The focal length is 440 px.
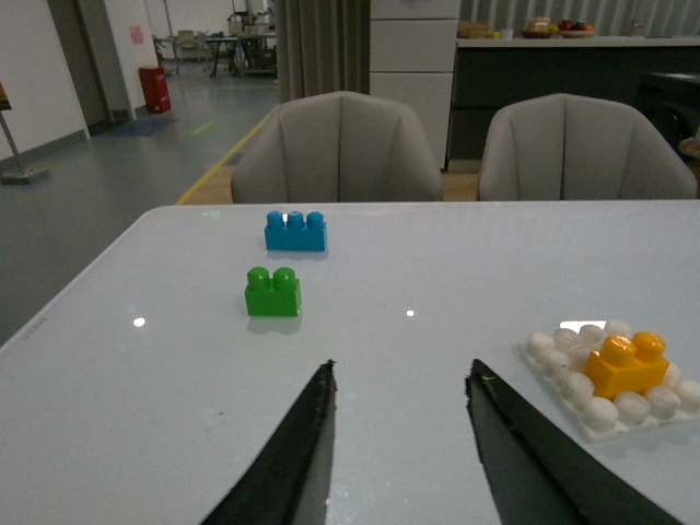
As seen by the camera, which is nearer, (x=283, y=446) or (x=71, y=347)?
(x=283, y=446)

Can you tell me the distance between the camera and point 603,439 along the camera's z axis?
0.379 metres

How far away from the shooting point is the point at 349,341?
0.509 meters

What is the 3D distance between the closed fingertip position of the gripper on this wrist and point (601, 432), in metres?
0.370

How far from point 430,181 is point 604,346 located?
601mm

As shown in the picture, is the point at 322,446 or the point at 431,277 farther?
the point at 431,277

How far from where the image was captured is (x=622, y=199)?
0.971 m

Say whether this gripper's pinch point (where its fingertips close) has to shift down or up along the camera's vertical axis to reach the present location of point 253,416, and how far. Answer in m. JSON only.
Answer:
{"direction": "down", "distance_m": 0.119}

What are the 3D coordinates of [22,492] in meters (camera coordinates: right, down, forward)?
(-0.264, 0.181, 0.350)

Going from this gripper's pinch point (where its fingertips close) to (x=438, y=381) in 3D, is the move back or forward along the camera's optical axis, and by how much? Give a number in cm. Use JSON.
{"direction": "forward", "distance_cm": 34.7}

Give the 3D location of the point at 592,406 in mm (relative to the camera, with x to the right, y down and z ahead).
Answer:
(216, 123, 386)

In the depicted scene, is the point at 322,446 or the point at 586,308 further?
the point at 586,308

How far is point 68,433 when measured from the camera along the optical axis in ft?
1.315

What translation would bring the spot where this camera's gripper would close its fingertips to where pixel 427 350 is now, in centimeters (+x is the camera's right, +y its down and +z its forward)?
(7.9, 7.1, 39.1)

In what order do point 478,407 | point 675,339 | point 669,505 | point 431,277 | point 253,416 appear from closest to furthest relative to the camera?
point 478,407 → point 669,505 → point 253,416 → point 675,339 → point 431,277

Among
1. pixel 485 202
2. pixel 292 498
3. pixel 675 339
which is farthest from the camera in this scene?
pixel 485 202

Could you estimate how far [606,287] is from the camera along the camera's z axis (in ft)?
1.992

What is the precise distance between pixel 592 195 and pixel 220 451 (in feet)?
3.094

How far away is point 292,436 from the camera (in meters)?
0.075

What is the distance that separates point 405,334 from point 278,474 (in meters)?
0.462

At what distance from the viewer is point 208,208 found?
895 millimetres

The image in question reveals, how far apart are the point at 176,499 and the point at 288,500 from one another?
34.1 cm

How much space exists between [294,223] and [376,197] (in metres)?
0.359

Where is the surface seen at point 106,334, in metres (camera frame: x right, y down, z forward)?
(-0.297, 0.080, 0.530)

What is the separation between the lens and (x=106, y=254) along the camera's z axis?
717mm

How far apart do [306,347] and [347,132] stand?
60.2cm

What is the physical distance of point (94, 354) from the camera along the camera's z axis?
19.60 inches
